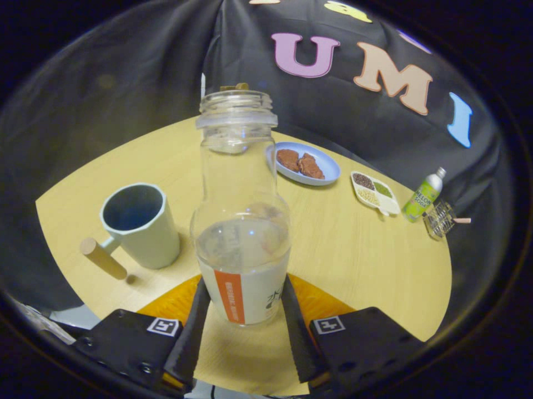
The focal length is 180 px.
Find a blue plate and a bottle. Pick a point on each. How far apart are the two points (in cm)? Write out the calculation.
Blue plate: at (326, 164), depth ≈ 47.0 cm
Bottle: at (240, 215), depth ≈ 8.6 cm
Difference across the image ≈ 26.8 cm
Depth difference = 47.0 − 8.6 = 38.4 cm
Straight-line distance = √(difference across the image² + depth difference²) = √(26.8² + 38.4²) = 46.8 cm
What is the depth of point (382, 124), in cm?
50.2
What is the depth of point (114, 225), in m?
0.176
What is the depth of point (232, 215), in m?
0.086
